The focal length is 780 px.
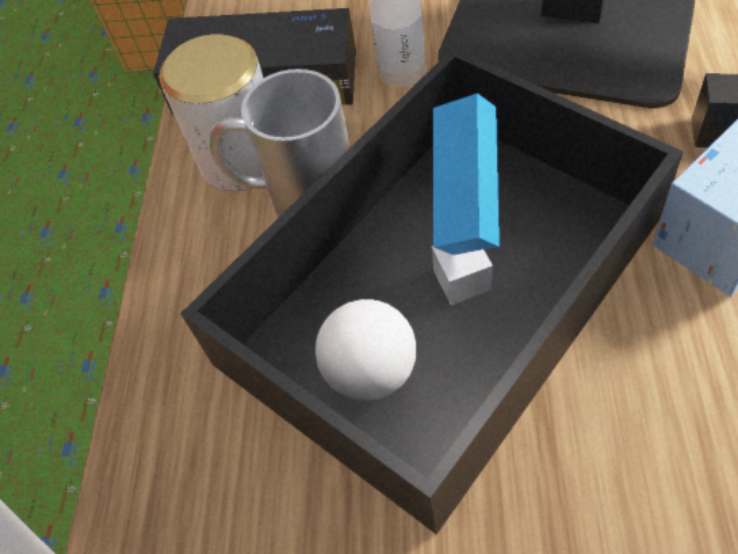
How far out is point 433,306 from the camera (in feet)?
1.875

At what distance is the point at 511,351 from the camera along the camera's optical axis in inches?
21.44

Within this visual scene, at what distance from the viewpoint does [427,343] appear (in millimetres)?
556

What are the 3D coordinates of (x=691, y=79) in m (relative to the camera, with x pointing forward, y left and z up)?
(0.669, -0.287, 0.176)

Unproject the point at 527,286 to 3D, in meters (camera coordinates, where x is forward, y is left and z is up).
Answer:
(0.571, -0.118, -0.007)

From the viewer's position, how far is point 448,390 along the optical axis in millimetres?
535

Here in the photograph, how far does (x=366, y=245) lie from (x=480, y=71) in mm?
164

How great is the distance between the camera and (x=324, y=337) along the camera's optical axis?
1.654 ft

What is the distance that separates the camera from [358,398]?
50.9 cm

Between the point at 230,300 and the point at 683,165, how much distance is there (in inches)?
14.78

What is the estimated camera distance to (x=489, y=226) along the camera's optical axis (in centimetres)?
52.4

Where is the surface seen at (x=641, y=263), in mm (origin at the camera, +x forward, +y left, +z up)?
(574, -205, 10)

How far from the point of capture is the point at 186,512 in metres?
0.515

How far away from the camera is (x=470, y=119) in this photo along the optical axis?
539 millimetres
